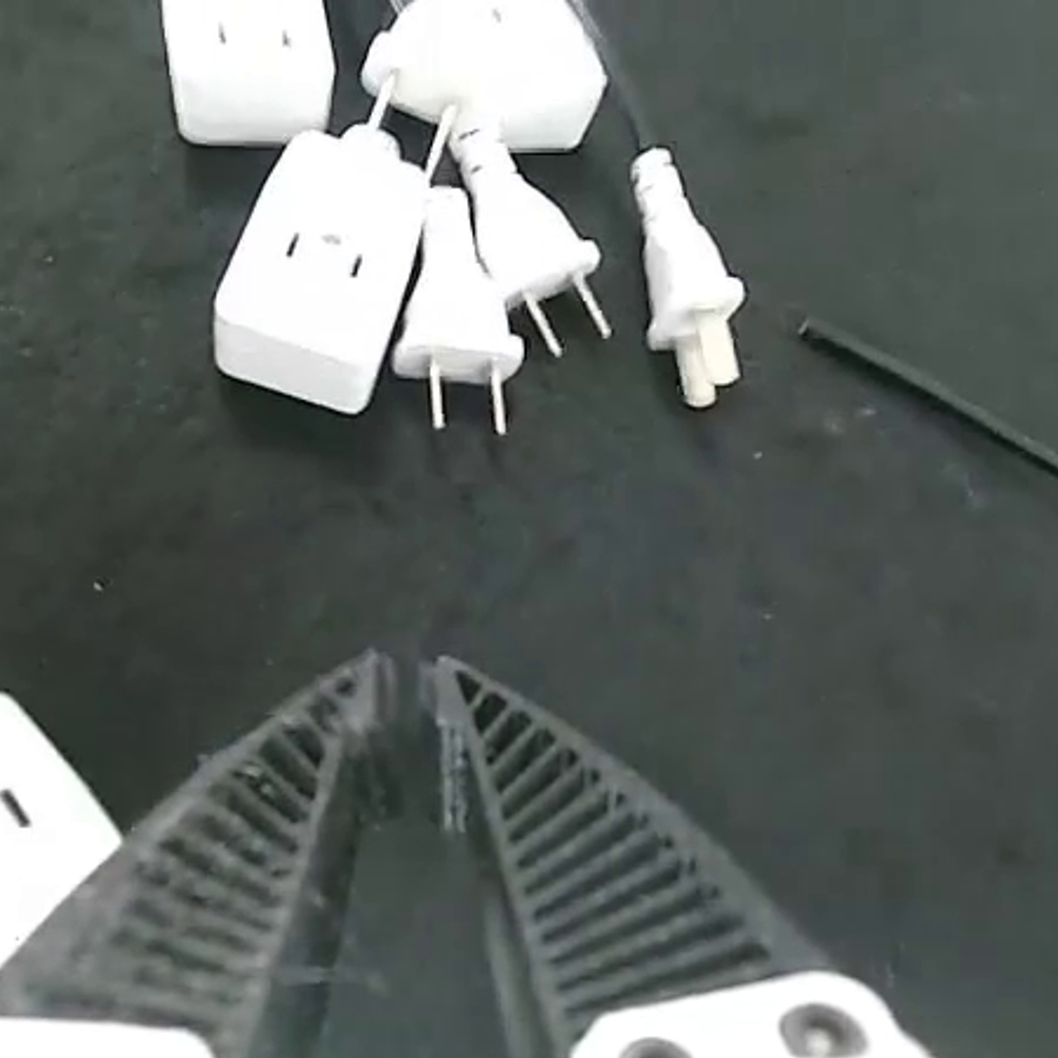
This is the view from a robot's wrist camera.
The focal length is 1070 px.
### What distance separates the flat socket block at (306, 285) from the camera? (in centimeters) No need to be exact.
Depth: 19 centimeters.

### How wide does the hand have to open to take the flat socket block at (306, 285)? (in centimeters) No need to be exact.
3 centimeters

